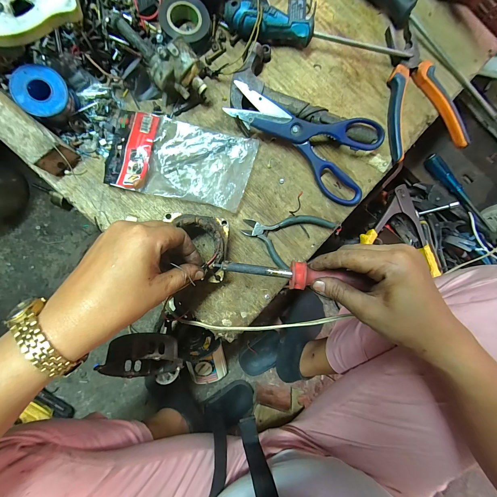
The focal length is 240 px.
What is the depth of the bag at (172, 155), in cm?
30.3
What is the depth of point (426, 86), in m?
0.323
